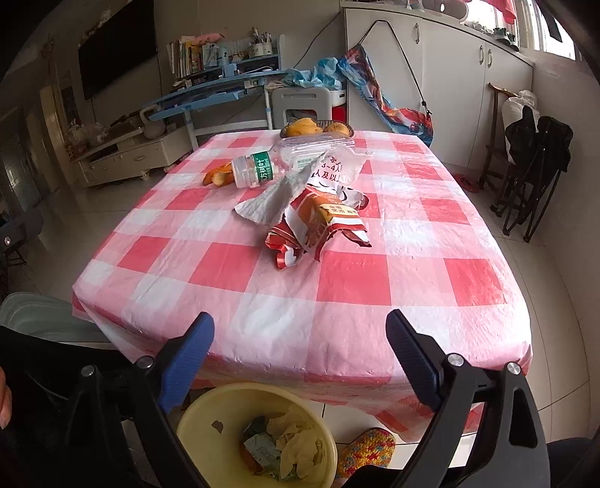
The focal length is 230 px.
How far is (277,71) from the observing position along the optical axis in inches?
36.25

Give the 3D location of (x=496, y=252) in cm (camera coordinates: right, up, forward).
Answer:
(20.5, 0.0, 17.6)

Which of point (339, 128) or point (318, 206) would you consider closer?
point (318, 206)

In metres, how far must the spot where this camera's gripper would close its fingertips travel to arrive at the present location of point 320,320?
0.03

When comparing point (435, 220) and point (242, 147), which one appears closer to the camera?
point (435, 220)

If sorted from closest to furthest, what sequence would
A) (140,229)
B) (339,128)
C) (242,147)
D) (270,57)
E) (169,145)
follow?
(140,229) → (339,128) → (242,147) → (270,57) → (169,145)

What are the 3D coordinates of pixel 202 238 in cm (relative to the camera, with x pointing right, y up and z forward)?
(-10.1, 1.4, 22.5)

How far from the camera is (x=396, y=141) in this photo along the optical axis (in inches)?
15.90

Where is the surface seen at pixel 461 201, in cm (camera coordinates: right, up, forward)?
(21.3, 6.7, 24.6)

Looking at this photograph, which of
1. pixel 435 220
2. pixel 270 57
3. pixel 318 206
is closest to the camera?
pixel 318 206

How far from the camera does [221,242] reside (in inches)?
8.64

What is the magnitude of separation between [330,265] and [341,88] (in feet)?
3.75

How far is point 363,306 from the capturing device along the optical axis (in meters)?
0.16

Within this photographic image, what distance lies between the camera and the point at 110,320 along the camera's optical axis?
0.534 ft

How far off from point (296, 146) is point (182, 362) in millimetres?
250

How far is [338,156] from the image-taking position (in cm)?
23.3

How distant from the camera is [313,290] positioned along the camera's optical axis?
0.17m

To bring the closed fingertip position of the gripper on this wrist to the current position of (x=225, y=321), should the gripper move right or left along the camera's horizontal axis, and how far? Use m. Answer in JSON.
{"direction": "left", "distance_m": 0.055}

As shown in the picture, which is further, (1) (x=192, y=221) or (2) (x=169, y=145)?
(2) (x=169, y=145)

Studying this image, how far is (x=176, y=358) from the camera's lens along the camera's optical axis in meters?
0.07

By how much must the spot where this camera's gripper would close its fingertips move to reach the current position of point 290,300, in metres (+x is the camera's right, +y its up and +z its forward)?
(-0.008, 0.001, 0.038)

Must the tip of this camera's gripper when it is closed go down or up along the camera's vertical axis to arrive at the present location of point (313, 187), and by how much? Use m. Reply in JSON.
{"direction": "up", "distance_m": 0.097}

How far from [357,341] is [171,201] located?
300 millimetres

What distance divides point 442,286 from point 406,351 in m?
0.10

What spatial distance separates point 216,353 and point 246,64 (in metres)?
1.52

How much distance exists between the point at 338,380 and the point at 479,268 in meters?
0.16

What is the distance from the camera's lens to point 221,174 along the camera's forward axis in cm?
29.4
